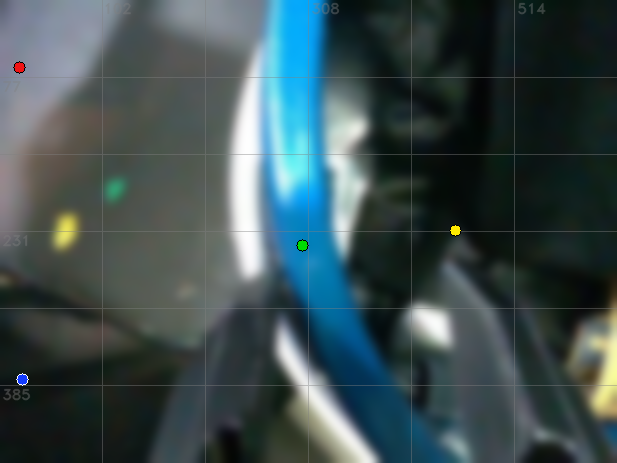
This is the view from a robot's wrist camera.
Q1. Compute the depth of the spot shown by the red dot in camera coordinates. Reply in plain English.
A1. Close to 18.1 inches.

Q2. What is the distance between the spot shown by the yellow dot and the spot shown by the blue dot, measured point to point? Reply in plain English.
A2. Estimated: 14.0 inches.

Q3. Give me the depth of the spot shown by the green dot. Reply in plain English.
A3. I'd say 4.5 inches.

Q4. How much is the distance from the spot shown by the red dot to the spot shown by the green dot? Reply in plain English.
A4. Best guess: 18.6 inches.

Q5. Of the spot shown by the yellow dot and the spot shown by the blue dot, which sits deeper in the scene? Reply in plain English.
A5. the spot shown by the blue dot

